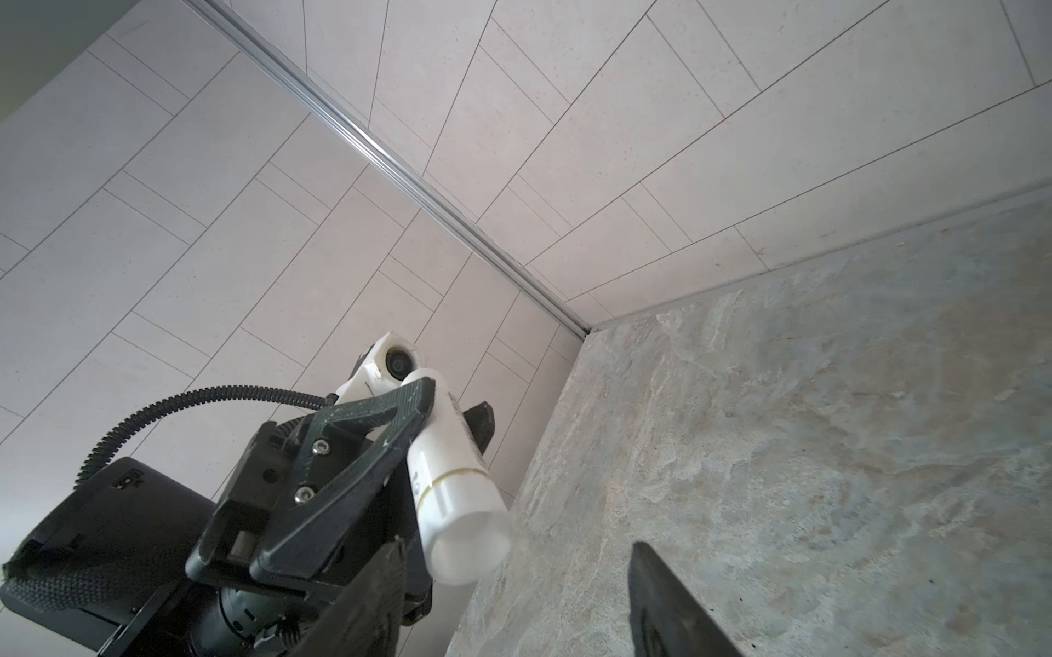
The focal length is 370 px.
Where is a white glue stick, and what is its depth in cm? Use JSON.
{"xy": [462, 512], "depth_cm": 9.7}
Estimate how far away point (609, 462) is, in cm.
54.6
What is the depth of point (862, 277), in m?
0.389
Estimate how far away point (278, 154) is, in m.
0.660
